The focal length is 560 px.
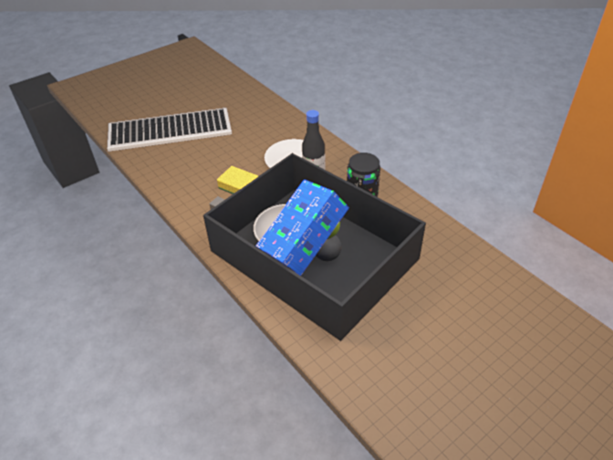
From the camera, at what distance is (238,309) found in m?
1.993

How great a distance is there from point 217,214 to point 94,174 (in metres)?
1.474

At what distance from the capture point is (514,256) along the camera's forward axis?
7.007 feet

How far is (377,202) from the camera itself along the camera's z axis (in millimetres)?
1292

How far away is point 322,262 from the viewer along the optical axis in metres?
1.309

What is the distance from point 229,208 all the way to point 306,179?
0.229 m

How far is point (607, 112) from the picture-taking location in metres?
1.844

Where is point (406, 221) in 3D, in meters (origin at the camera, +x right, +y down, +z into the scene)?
(0.227, -0.020, 1.260)

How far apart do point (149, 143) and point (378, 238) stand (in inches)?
29.48

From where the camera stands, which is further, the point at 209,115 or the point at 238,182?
the point at 209,115

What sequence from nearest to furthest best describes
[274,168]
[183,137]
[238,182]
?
[274,168], [238,182], [183,137]

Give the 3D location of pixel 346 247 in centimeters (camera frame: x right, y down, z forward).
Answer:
(9.6, 4.3, 134.0)

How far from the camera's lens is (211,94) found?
1848 mm

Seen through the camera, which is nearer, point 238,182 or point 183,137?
point 238,182

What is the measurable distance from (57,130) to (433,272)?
5.739 feet

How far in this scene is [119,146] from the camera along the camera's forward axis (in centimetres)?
163.4

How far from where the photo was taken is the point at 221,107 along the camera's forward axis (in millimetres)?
1793
